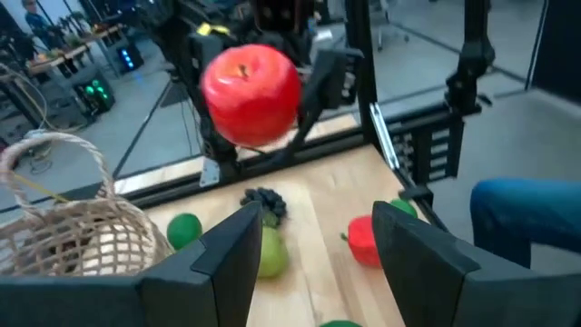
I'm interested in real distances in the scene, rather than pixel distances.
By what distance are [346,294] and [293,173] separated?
1.100 ft

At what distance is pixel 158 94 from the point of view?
4520 mm

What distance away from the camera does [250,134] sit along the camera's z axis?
8.85 inches

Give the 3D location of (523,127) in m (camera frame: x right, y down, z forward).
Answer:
(1.449, -0.243, 1.826)

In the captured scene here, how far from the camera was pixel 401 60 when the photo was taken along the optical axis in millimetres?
3372

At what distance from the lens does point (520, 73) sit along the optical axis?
2336 millimetres

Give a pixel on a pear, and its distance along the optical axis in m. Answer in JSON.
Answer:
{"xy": [270, 252], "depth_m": 0.473}

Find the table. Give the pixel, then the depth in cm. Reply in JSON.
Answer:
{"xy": [313, 245], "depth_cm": 53.1}

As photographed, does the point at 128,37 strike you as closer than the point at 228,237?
No

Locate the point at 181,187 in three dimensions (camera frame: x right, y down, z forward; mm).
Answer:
(-290, 55, 762)

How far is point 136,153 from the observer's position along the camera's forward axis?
121.73 inches

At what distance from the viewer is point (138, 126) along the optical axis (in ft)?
11.973

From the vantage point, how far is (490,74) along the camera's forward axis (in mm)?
2461

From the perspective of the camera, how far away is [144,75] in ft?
17.126

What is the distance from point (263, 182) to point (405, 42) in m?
3.852

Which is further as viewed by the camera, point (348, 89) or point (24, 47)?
point (24, 47)

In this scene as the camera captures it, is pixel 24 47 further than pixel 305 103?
Yes

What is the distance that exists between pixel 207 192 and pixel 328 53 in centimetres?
55.2

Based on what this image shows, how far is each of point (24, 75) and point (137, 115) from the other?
1379 mm
